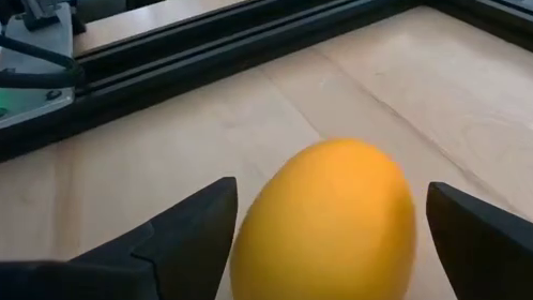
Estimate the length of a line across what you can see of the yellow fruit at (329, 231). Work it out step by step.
Physical size: about 5.2 cm
Edges: (240, 231), (414, 231)
Size in the image = 414 - 240 = 174 px
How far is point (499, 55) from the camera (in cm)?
23.8
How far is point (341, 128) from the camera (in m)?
0.201
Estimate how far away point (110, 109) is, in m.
0.228
